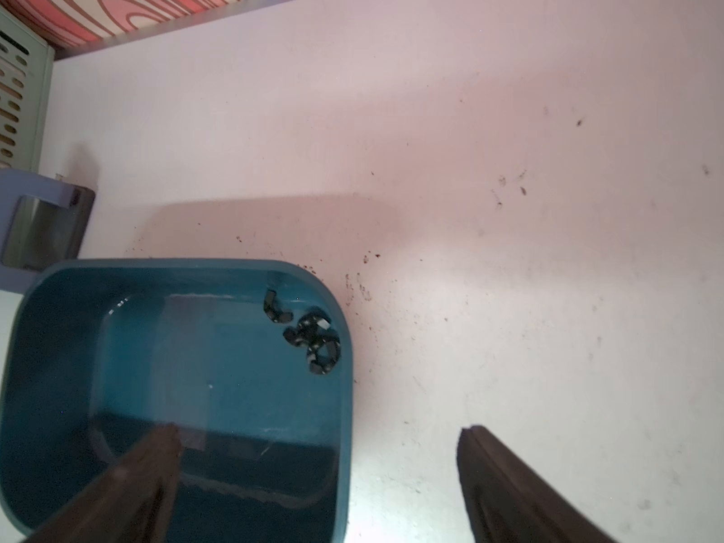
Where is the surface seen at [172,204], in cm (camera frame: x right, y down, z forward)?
(-17.8, -5.9, 26.4)

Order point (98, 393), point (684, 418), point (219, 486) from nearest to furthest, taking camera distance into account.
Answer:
1. point (684, 418)
2. point (219, 486)
3. point (98, 393)

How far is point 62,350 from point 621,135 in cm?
44.7

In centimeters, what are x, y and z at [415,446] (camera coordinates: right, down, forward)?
(3.4, 10.9, 20.8)

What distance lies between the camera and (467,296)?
22.0cm

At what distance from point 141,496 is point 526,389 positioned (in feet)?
0.685

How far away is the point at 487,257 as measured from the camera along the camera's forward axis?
0.223 m

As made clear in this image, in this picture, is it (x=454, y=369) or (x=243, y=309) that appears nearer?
(x=454, y=369)

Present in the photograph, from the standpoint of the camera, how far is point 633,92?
0.751 feet

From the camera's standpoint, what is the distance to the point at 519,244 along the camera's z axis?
0.728 feet

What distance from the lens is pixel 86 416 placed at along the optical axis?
0.240m

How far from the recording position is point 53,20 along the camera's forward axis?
0.304m

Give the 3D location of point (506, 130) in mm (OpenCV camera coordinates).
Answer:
(103, -96, 236)

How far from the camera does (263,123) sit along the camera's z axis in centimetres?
26.4

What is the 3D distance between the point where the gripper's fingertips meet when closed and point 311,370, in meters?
0.129

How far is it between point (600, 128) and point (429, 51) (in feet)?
0.437

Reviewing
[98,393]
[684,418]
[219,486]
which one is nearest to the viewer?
[684,418]

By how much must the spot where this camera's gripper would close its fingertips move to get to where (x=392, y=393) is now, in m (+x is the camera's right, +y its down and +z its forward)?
(0.031, 0.029, 0.120)

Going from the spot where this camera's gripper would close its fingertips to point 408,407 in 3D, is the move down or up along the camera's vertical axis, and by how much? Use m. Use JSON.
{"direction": "down", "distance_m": 0.036}

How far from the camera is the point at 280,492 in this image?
21.3 centimetres

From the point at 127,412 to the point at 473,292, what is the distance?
296 millimetres

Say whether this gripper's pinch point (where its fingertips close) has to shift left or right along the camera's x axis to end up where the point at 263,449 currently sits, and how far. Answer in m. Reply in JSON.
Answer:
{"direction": "left", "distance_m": 0.063}

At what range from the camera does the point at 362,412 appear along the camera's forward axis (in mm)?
215

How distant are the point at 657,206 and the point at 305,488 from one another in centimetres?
28.8

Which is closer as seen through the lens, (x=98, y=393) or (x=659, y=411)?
(x=659, y=411)

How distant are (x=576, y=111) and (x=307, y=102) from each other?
20.1cm

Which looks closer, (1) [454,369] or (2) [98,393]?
(1) [454,369]
